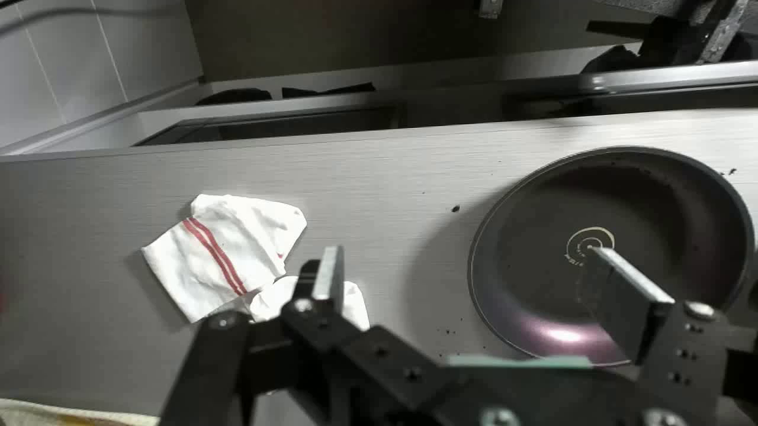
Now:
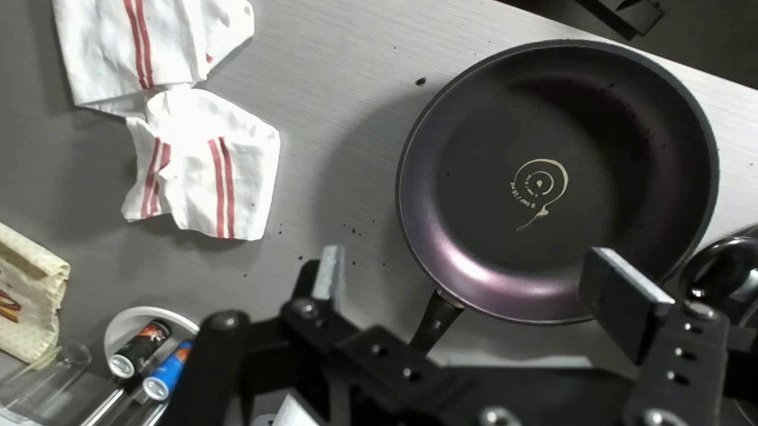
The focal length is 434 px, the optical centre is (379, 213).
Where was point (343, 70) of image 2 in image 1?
[389, 222]
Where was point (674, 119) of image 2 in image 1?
[688, 173]
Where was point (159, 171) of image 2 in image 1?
hidden
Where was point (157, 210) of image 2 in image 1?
hidden
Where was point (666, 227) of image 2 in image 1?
[718, 248]
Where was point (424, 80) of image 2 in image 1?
[458, 207]
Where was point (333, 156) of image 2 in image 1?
[407, 285]
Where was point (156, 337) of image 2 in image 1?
out of view
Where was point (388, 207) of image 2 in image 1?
[468, 305]
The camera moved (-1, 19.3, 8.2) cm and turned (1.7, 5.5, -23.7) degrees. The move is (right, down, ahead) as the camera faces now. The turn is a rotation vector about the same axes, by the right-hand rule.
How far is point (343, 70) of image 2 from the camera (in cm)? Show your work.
Match in image 1: (389, 222)
Lens distortion: small
Corrected for the turn = (389, 222) rotated by (-1.7, -5.5, 23.7) degrees = (341, 229)
Parallax in y = 229 − 70 = 159 px
Pixels from centre = 229 − 213 = 16 px
Depth = (focal length × move down − pixels from centre × move ahead) ÷ parallax = (434 × 19.3 − 16 × 8.2) ÷ 159 = (8376.2 − 131.2) ÷ 159 = 8245 ÷ 159 = 51.9 cm
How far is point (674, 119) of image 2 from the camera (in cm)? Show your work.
Match in image 1: (688, 173)
Lens distortion: small
Corrected for the turn = (688, 173) rotated by (-1.7, -5.5, 23.7) degrees = (619, 299)
Parallax in y = 299 − 119 = 180 px
Pixels from centre = 299 − 213 = 86 px
Depth = (focal length × move down − pixels from centre × move ahead) ÷ parallax = (434 × 19.3 − 86 × 8.2) ÷ 180 = (8376.2 − 705.2) ÷ 180 = 7671 ÷ 180 = 42.6 cm
